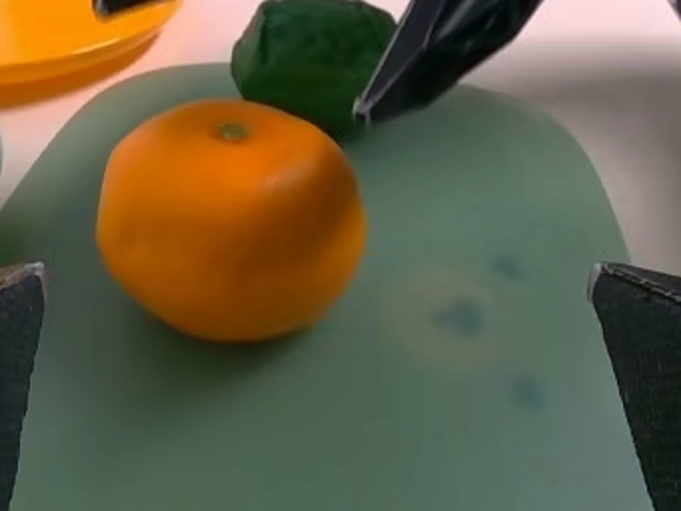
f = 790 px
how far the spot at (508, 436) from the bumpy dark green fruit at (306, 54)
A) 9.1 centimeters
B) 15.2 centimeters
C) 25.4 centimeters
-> B
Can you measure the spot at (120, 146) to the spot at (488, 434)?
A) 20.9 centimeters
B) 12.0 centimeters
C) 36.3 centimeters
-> B
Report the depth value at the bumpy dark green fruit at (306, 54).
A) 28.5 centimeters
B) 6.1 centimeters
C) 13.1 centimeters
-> A
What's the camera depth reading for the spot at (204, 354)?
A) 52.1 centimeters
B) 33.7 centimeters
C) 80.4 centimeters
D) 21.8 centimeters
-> D
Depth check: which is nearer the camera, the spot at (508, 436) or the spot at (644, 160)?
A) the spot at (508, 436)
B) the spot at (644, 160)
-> A
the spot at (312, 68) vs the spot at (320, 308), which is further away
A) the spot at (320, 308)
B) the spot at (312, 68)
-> B
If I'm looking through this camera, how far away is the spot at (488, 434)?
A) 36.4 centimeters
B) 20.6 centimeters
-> B
